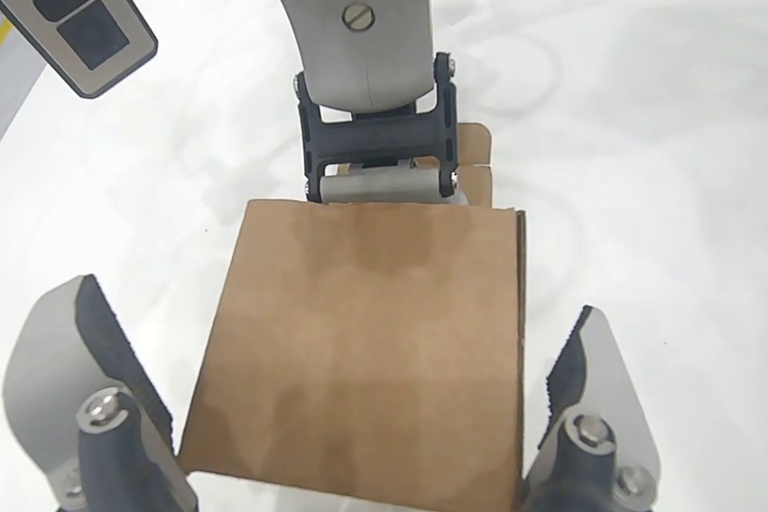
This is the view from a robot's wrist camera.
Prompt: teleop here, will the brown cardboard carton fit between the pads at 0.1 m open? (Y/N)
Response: Y

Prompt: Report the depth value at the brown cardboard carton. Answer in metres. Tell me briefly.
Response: 0.101 m.

